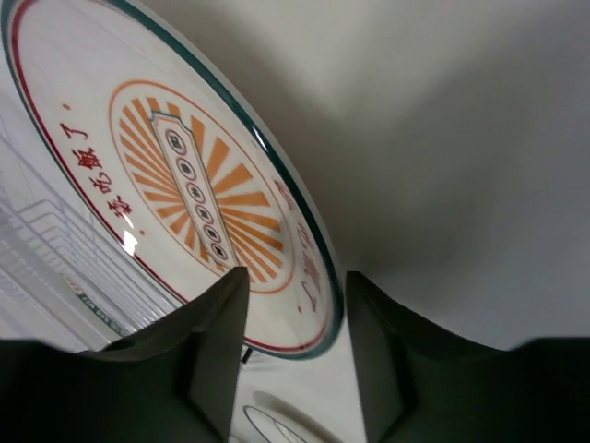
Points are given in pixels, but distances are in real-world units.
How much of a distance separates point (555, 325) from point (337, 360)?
12.8 centimetres

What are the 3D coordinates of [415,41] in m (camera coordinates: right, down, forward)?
(0.026, -0.042, 0.082)

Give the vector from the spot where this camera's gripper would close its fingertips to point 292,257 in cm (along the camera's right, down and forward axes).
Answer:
(-0.1, -0.8, 0.5)

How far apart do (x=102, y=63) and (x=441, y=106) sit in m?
0.128

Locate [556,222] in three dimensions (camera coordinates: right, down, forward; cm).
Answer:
(6.3, -0.1, 8.9)

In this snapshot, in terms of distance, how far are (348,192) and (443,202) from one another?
0.032 meters

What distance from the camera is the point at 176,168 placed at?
167 mm

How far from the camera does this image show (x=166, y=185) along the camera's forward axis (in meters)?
0.182

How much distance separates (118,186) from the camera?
214 millimetres

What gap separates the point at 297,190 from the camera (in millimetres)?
119

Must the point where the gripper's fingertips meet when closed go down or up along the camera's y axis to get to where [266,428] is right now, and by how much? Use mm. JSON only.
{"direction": "down", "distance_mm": 230}

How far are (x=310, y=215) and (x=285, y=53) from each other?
0.051 m

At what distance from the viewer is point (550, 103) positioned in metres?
0.074

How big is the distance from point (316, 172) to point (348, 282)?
0.043 m

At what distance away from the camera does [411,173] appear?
0.342 feet

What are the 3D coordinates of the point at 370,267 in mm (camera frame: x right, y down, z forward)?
(27, 16, 142)

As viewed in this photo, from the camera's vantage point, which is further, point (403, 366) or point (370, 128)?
point (370, 128)

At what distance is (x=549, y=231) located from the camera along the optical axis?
0.297ft

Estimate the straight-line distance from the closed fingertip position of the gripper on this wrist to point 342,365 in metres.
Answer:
0.093

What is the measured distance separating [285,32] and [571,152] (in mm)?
77

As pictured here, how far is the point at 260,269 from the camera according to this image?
0.178 meters

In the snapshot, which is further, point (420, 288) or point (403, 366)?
point (420, 288)

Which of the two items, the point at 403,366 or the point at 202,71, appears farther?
the point at 202,71

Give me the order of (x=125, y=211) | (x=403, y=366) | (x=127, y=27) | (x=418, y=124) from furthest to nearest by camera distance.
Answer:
1. (x=125, y=211)
2. (x=127, y=27)
3. (x=418, y=124)
4. (x=403, y=366)

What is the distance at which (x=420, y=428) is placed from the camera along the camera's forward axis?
0.065m

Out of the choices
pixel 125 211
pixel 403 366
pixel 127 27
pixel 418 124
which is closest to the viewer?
pixel 403 366

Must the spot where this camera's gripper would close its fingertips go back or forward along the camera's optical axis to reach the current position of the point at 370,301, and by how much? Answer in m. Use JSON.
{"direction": "back", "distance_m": 0.043}
